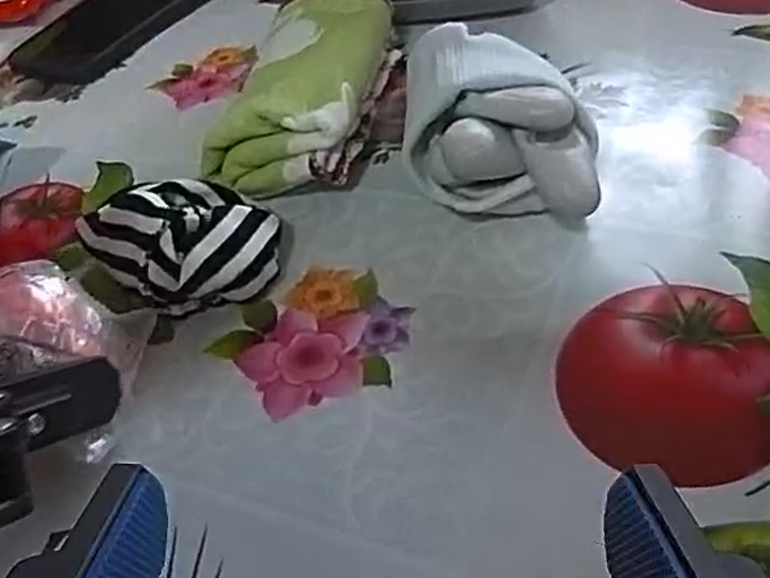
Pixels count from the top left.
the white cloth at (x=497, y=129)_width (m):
0.058
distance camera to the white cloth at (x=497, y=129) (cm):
23.3
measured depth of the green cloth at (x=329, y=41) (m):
0.291
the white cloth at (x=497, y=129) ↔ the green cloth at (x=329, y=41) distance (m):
0.090
